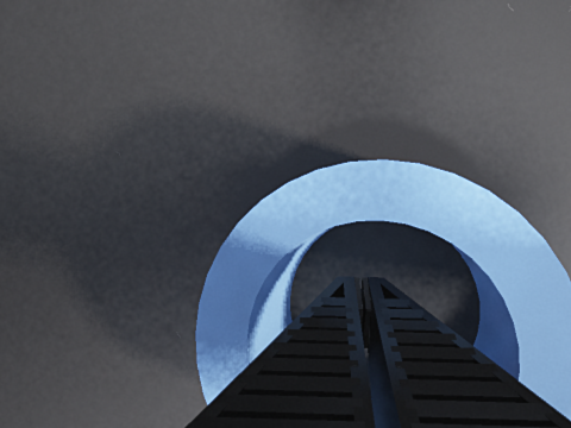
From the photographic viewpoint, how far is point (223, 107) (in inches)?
6.64

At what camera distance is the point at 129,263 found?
7.24 inches

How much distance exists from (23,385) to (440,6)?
257mm

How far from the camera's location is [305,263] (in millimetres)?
161

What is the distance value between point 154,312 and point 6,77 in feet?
0.440

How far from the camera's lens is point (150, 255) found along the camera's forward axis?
0.181 m

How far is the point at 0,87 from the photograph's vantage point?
20.0 cm

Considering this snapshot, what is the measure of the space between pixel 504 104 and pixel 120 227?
0.171 metres

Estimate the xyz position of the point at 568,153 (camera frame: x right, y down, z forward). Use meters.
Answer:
(0.103, -0.022, 0.131)

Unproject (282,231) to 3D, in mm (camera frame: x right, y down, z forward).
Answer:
(-1, 5, 113)

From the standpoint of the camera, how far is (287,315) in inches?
6.23

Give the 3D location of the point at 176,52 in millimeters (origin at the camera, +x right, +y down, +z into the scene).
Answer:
(-47, -70, 174)

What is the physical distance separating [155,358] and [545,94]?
19.6cm

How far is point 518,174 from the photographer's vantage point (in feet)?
0.448

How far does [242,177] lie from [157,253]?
53 mm

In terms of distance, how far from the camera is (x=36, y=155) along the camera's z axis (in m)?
0.196

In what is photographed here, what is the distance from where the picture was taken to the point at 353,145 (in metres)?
0.153

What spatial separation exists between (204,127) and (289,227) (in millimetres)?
81
